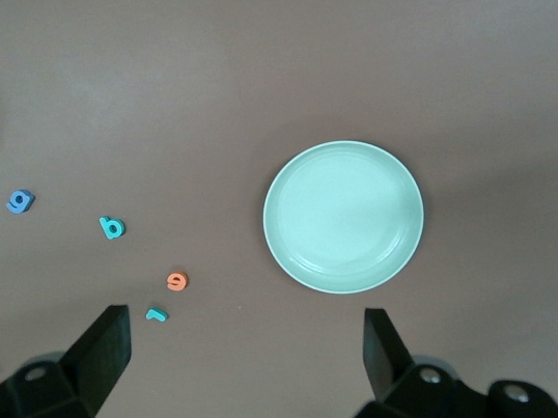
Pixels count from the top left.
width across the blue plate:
19.9 centimeters.
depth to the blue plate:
52.1 centimeters.
